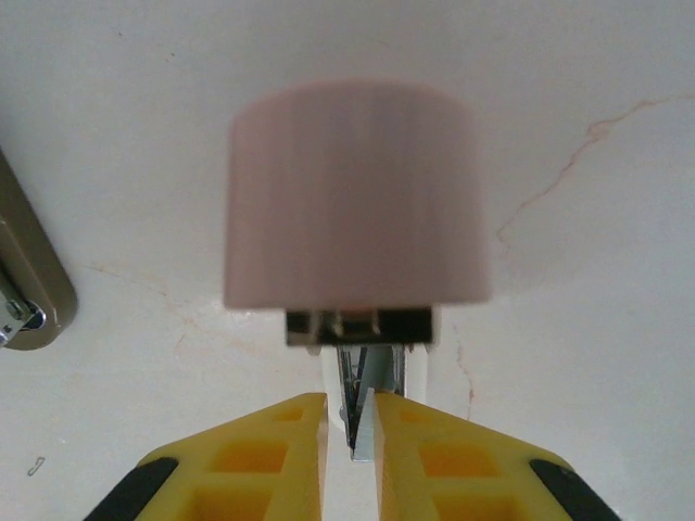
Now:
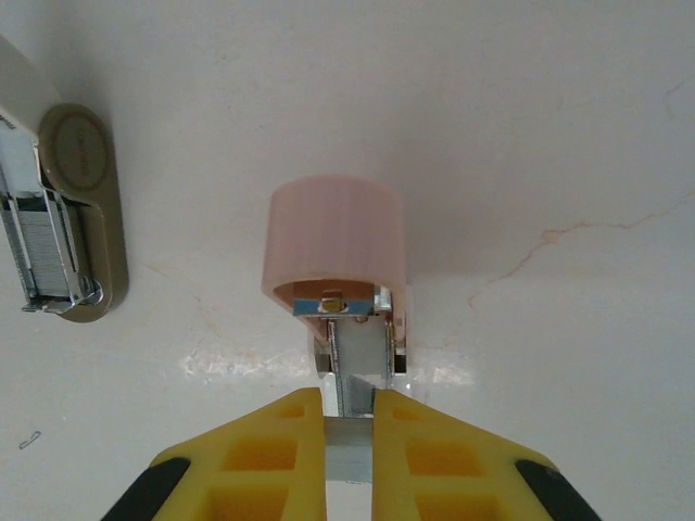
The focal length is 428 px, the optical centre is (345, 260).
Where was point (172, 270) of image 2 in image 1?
[120, 267]
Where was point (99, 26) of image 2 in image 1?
out of view
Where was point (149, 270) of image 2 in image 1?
[93, 272]
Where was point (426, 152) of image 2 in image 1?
[412, 43]
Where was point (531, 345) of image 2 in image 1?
[582, 272]
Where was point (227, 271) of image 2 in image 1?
[187, 255]
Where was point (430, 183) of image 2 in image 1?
[425, 88]
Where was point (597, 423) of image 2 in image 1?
[667, 345]
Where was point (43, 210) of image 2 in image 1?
out of view
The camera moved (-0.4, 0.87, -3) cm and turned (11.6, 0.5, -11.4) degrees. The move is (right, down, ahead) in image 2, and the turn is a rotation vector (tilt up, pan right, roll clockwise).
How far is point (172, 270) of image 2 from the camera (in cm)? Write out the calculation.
Same point in image 1: (120, 267)
Lens distortion: small
Without the rotation = (120, 267) rotated by (-11.6, -0.5, 11.4) degrees = (107, 308)
Shift in x = 107 - 172 = -65 px
Pixels from centre = 107 - 345 = -238 px
Depth = (focal length * move right - pixels from centre * move ahead) / shift = (428 * (-0.4) - (-238) * (-3)) / (-65) = (-171.2 - 714) / (-65) = -885.2 / (-65) = 13.6 cm
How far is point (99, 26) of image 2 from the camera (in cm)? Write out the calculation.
Same point in image 1: out of view, so can't triangulate
Depth by eye: about 11.8 cm
